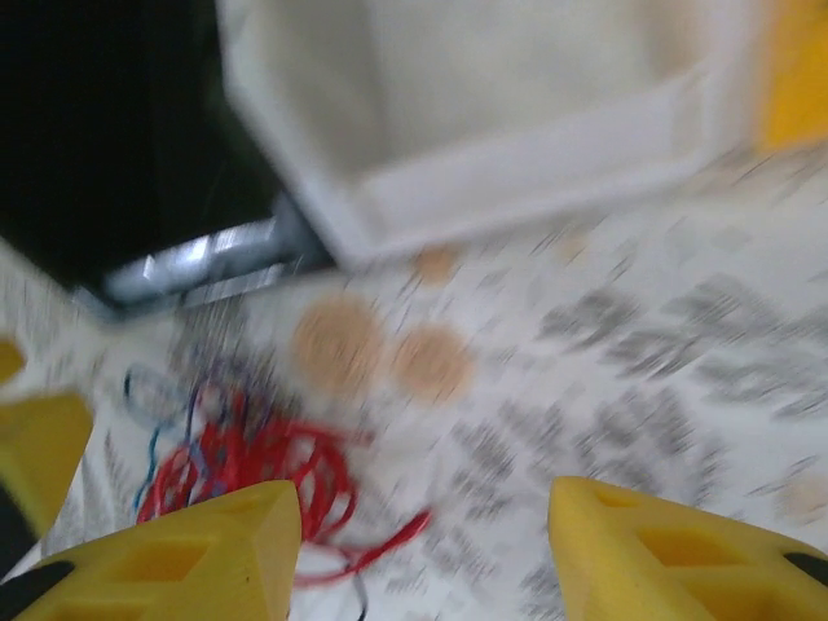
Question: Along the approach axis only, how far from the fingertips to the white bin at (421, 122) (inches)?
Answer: 5.3 in.

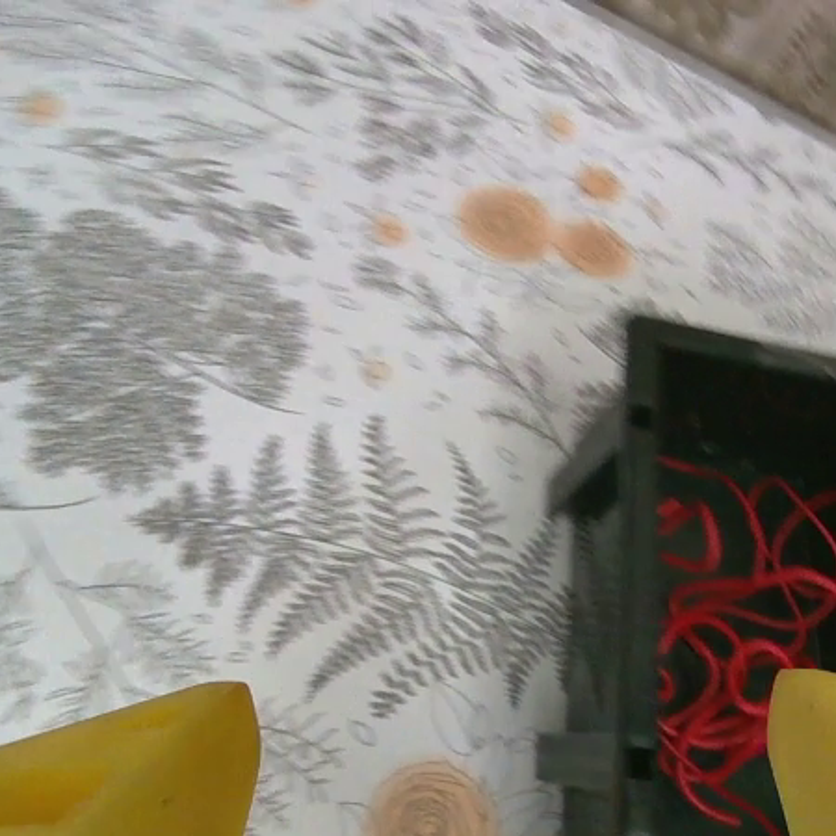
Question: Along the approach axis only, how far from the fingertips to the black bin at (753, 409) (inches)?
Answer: 6.1 in.

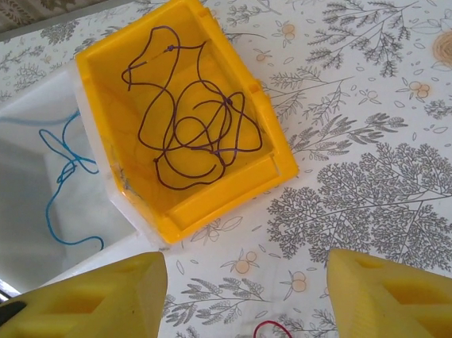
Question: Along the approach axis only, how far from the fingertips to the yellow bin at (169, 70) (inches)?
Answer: 10.2 in.

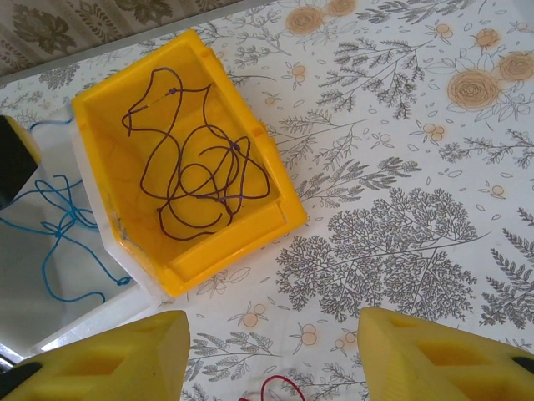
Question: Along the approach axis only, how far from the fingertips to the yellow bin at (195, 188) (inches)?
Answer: 8.2 in.

